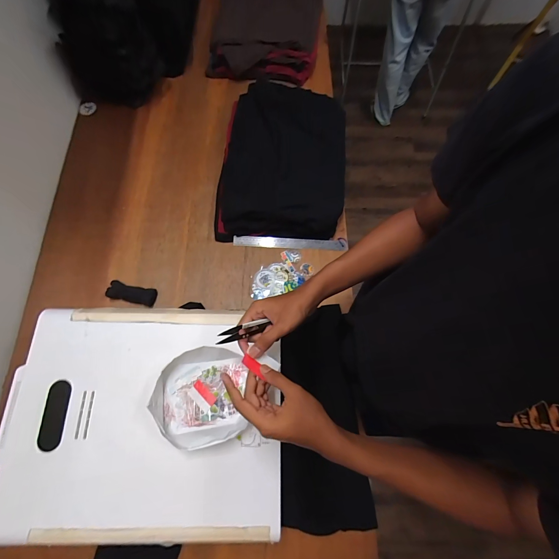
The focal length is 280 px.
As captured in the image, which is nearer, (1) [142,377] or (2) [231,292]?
(1) [142,377]

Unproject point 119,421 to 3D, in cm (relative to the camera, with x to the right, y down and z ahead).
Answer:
(-30.3, 26.9, 52.5)

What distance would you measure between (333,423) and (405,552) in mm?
1387

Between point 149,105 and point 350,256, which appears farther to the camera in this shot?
point 149,105

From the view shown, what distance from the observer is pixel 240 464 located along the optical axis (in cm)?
52.0

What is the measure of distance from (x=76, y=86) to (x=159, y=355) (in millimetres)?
979

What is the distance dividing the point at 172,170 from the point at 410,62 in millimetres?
1822

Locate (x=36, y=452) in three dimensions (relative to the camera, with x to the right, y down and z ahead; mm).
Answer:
(-440, 312, 499)

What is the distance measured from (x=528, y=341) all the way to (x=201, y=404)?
1.712 ft

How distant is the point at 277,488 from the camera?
1.671 feet

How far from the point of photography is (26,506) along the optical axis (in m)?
0.474

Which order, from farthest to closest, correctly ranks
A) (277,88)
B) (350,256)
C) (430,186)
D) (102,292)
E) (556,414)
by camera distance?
(430,186), (277,88), (102,292), (350,256), (556,414)

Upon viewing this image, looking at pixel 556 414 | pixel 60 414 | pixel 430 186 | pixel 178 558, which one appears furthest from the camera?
pixel 430 186

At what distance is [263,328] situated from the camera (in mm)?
451

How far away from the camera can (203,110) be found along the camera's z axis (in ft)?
3.316

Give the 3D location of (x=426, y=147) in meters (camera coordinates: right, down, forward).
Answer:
(1.008, -0.909, 1.967)

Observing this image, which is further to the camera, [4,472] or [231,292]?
[231,292]

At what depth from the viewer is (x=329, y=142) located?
1.007 m

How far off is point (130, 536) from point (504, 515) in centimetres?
55.9

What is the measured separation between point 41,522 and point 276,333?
0.523 m

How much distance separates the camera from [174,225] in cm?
84.0

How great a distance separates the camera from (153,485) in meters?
0.494

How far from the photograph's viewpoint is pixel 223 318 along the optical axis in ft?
1.938
